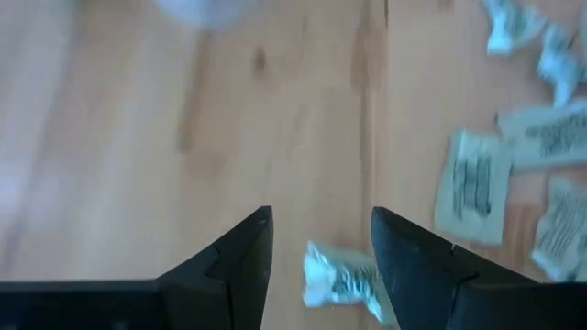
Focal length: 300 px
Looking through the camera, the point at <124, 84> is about 0.20 metres away.
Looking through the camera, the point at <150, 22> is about 0.22 metres away.
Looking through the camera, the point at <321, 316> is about 0.15 metres away.
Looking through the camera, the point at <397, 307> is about 0.09 metres away.
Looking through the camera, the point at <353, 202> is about 0.17 metres away.
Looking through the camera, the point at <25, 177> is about 0.19 metres away.
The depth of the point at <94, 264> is 0.17 metres.
